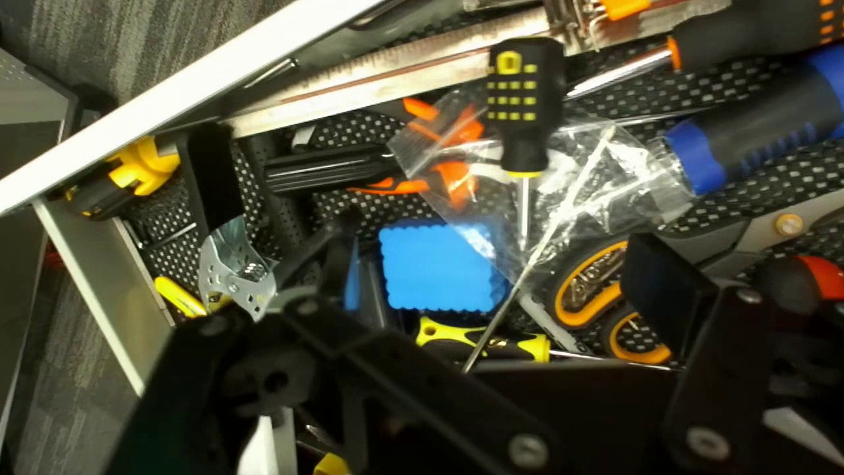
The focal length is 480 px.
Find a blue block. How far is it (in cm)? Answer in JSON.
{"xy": [442, 266], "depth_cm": 24.7}
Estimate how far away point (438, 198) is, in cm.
24.6
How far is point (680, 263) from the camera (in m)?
0.136
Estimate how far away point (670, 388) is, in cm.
7.9
